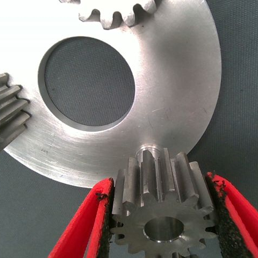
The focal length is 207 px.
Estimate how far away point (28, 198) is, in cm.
15.6
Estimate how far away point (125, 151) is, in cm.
12.5
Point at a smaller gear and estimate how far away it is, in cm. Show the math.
Pixel: (163, 212)
Opposite edges: (114, 200), (211, 200)
Apparent size = 211 - 114 = 97 px
Real size ≈ 3.6 cm
Depth = focal length · real size / apparent size = 207 · 3.6 / 97 = 7.7 cm
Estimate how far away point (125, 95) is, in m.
0.11
